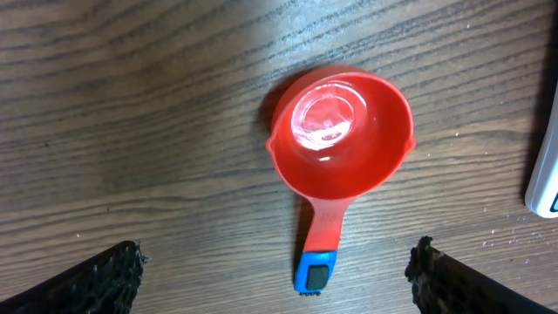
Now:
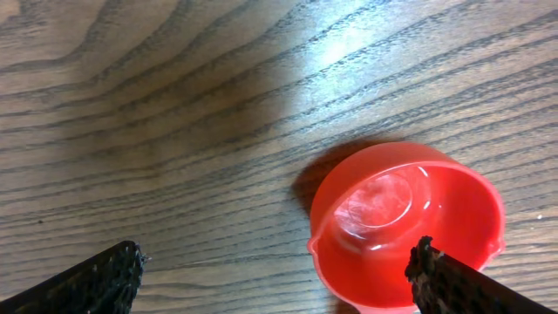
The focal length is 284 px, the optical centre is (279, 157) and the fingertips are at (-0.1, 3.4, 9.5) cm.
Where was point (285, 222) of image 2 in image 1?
[253, 141]
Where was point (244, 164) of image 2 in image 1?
[217, 91]
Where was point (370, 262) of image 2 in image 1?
[321, 168]
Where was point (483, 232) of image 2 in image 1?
[402, 136]
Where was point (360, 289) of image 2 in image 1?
[313, 187]
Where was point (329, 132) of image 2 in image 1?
[285, 62]
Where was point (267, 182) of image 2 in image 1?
[236, 107]
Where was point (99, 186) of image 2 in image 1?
[95, 112]
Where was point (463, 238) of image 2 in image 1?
[389, 144]
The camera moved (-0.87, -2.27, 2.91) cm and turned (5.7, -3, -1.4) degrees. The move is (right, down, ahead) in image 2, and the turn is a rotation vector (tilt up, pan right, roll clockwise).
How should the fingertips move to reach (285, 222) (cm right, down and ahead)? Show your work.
Same point in image 1: (253, 141)
Lens distortion: small
With the camera's turn undone = (253, 141) rotated by (-5.7, 3, 1.4) degrees = (268, 169)
Parallax in y = 169 - 222 = -53 px
Pixels from centre = 169 - 157 = 12 px
Depth = (focal length · move down - pixels from centre · move ahead) / parallax = (284 · (-2.27) - 12 · 2.91) / (-53) = (-644.68 - 34.92) / (-53) = -679.6 / (-53) = 12.8 cm
Right of the camera = (x - centre x) · depth / focal length = (285 - 279) · 12.8 / 284 = 0.3 cm
Down from the camera = (y - centre y) · depth / focal length = (222 - 157) · 12.8 / 284 = 2.9 cm
Offset = (right, down, depth) - fingertips = (0.3, 2.9, 12.8) - (-0.1, 3.4, 9.5) = (0.4, -0.5, 3.3) cm
Would closing now pinch that exact spot? no
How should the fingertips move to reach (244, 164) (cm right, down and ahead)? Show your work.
Same point in image 1: (217, 91)
Lens distortion: small
With the camera's turn undone = (217, 91) rotated by (-5.7, 3, 1.4) degrees = (235, 119)
Parallax in y = 119 - 164 = -45 px
Pixels from centre = 119 - 157 = -38 px
Depth = (focal length · move down - pixels from centre · move ahead) / parallax = (284 · (-2.27) - (-38) · 2.91) / (-45) = (-644.68 - (-110.58)) / (-45) = -534.1 / (-45) = 11.9 cm
Right of the camera = (x - centre x) · depth / focal length = (244 - 279) · 11.9 / 284 = -1.5 cm
Down from the camera = (y - centre y) · depth / focal length = (164 - 157) · 11.9 / 284 = 0.3 cm
Offset = (right, down, depth) - fingertips = (-1.5, 0.3, 11.9) - (-0.1, 3.4, 9.5) = (-1.4, -3.1, 2.4) cm
Would closing now pinch that exact spot? no
